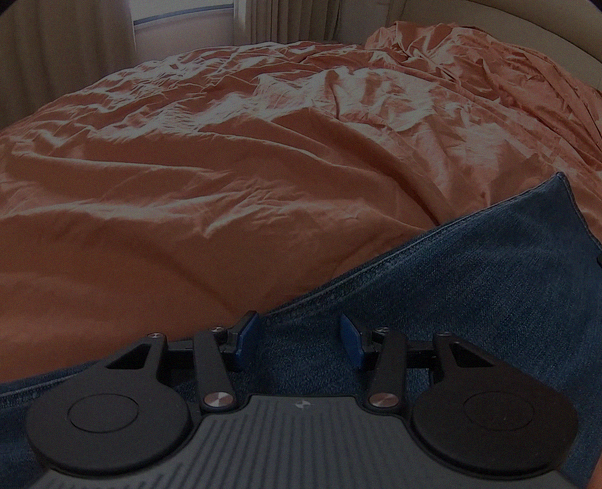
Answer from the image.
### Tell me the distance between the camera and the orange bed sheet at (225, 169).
20.7 cm from the camera.

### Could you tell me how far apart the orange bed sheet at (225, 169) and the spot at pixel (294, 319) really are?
About 13.5 cm.

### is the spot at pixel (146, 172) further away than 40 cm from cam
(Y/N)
N

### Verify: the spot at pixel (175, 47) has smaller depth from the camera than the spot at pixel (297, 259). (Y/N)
N

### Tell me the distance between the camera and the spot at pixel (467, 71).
It's roughly 49.1 cm from the lens.

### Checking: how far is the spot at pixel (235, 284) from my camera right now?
About 14.3 cm.

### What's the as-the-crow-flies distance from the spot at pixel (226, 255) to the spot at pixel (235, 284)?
About 1.6 cm.

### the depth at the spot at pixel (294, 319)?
It's roughly 13.1 cm from the lens.

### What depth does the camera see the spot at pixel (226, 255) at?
I'd estimate 14.7 cm.

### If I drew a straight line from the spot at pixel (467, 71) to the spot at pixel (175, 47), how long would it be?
I'd say 135.7 cm.

